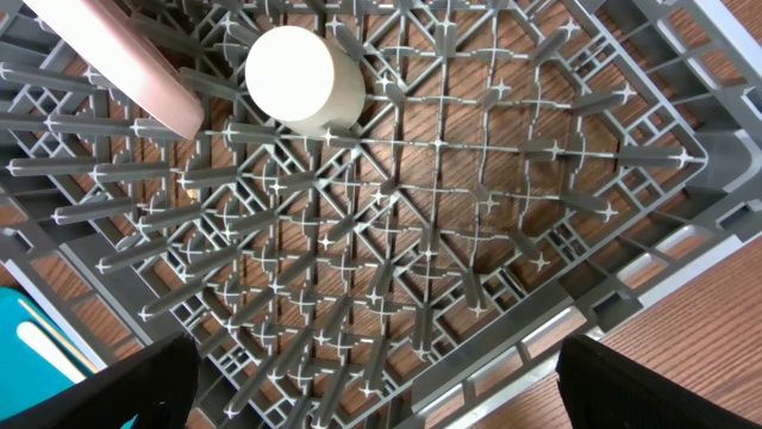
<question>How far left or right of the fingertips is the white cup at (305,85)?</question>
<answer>5 cm to the left.</answer>
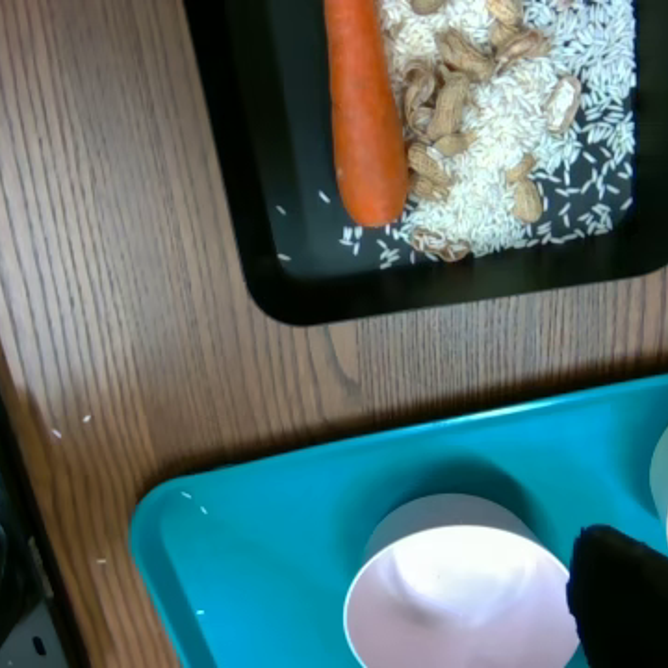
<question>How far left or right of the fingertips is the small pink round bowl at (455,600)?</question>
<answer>10 cm to the right.</answer>
